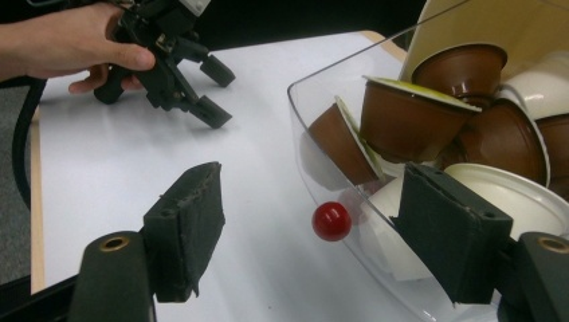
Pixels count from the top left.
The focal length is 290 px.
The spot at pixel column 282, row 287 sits 0.22 meters from the camera.
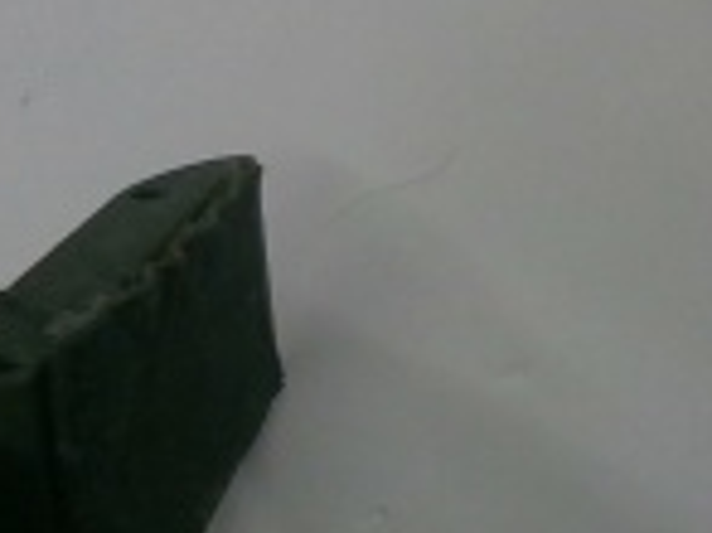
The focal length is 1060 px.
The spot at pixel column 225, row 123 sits 0.12 meters from the camera.
